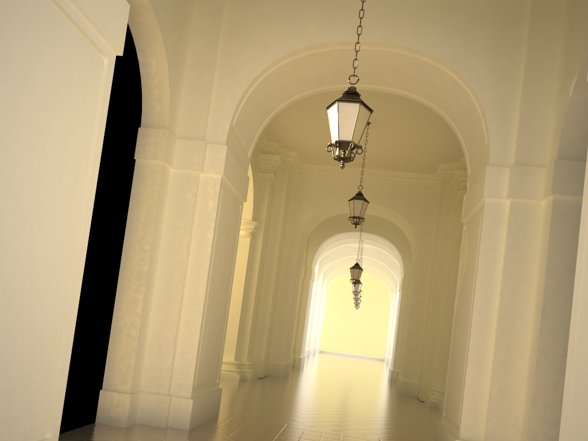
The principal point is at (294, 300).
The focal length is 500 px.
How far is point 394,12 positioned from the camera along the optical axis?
22.8ft

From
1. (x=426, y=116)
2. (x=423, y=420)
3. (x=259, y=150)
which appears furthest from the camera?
(x=259, y=150)

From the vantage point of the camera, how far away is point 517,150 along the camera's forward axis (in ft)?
21.3

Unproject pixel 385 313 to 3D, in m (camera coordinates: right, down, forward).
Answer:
(7.48, 1.03, 41.35)

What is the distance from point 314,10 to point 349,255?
2206cm

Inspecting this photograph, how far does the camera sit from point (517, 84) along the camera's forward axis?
666 cm

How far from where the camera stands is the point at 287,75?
762 cm

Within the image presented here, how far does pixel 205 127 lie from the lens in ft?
23.2

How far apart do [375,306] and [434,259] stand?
27.3m

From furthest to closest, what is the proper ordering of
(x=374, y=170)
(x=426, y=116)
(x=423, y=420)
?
(x=374, y=170)
(x=426, y=116)
(x=423, y=420)

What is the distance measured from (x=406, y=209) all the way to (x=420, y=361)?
180 inches

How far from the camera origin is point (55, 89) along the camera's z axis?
11.0 feet

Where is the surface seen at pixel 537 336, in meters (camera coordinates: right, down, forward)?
(2.95, 0.43, 6.09)

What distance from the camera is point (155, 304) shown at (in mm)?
6989

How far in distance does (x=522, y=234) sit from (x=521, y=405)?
7.07 ft

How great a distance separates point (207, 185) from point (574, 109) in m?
4.76

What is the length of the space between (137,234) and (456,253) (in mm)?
9041

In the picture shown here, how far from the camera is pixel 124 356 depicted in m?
6.68

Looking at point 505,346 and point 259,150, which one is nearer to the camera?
point 505,346

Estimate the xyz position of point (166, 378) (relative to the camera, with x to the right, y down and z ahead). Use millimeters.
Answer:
(-1752, 1062, 6897)

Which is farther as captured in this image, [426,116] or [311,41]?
[426,116]

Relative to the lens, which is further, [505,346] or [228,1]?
[228,1]

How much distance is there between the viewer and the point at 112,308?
6.70m
